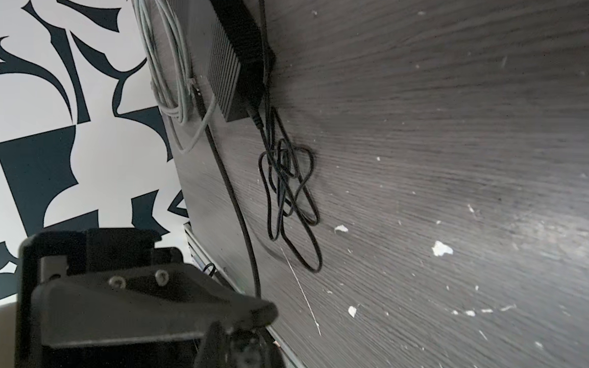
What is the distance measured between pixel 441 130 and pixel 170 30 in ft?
1.138

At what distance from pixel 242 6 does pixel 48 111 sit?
1.800 feet

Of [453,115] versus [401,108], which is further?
[401,108]

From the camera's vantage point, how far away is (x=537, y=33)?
111 millimetres

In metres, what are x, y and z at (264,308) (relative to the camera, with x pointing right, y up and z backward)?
(-0.010, -0.036, -0.109)

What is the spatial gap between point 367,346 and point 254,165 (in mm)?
170

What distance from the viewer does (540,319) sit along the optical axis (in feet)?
0.462

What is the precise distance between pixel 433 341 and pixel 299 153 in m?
0.133

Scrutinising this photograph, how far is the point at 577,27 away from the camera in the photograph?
103 mm

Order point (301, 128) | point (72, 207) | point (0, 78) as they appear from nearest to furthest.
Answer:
1. point (301, 128)
2. point (0, 78)
3. point (72, 207)

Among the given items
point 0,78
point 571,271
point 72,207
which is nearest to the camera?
point 571,271

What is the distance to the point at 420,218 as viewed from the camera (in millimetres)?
174

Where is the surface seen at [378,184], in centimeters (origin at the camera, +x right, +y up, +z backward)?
(4.4, 0.0, -19.1)

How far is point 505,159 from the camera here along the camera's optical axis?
0.430 ft

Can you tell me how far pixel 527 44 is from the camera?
0.114m

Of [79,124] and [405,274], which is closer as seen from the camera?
[405,274]

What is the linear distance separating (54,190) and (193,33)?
523 mm

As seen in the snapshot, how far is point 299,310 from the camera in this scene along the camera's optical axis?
1.116ft

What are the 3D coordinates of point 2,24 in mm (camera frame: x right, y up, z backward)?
(-509, 261, -535)

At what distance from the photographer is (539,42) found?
0.111 metres

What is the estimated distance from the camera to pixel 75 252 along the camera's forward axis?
0.472 ft

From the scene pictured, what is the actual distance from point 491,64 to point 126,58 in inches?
27.37

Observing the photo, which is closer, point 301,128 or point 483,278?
point 483,278
